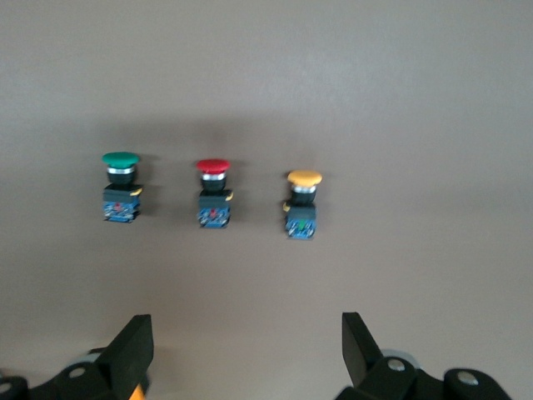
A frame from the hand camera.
From the camera's view, would pushing the red-capped button near (211, 166) on its left side make it slide toward the yellow cap near (302, 178)? Answer: yes
If you subtract the horizontal image position of the red-capped button near (211, 166) from that of the yellow cap near (302, 178), measured from the left edge, is the result positive? Answer: yes
If the robot was trying to centre the green-capped button near (121, 160), did its aim overshoot to the right? Answer: yes
With pixel x growing to the right, is the gripper's x-coordinate smaller or larger than the green-capped button near (121, 160)'s in the camera image? Answer: larger
